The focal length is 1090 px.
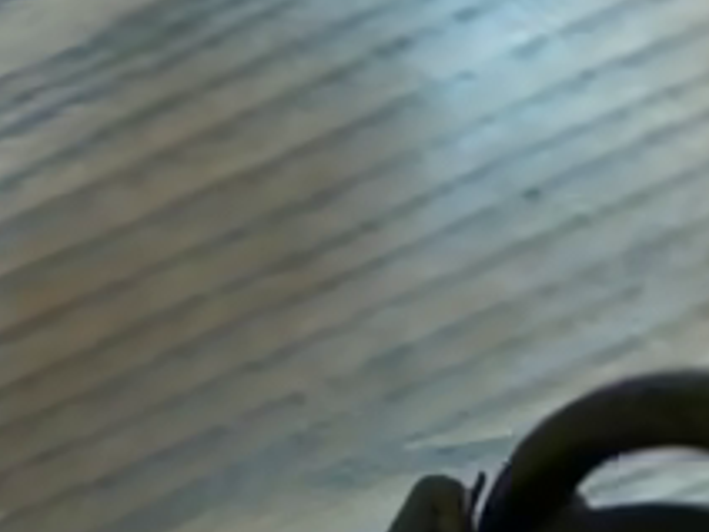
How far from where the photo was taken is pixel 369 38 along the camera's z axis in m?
0.173

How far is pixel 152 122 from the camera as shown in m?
0.174

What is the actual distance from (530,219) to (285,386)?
4.8cm

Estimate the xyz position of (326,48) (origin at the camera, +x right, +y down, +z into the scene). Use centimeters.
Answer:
(-0.4, -3.5, 17.3)

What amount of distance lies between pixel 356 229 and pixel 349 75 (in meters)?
0.025

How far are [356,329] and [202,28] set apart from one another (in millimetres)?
54

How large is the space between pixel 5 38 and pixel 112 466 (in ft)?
0.224

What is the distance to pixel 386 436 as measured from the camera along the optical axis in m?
0.182

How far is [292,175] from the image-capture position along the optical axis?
0.577ft

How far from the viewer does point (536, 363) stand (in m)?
0.181

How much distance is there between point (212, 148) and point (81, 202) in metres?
0.021

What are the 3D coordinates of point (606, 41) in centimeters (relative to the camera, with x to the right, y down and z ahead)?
(4.2, -3.7, 17.4)

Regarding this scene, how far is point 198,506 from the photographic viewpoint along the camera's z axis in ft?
0.598

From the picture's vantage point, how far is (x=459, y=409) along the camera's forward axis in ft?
0.595

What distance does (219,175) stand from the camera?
17.6 cm

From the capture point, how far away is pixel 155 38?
0.173 meters

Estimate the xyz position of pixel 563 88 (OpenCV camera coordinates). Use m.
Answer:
(0.035, -0.029, 0.175)

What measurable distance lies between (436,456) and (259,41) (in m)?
0.073
